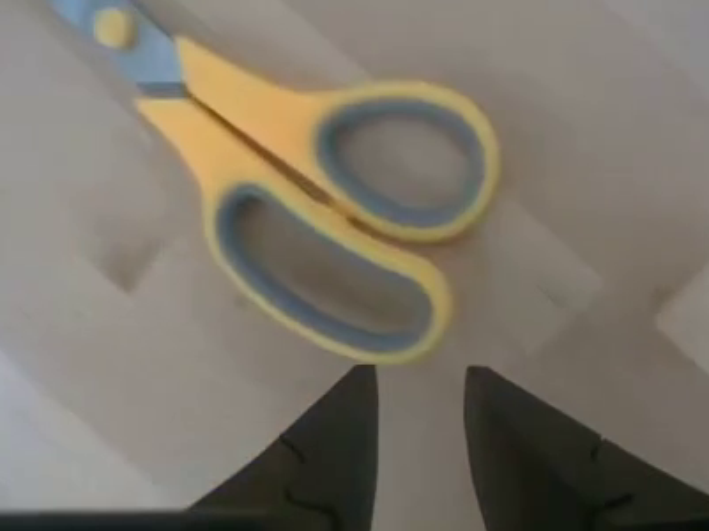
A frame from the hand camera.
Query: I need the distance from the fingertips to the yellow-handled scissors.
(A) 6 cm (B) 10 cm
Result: (B) 10 cm
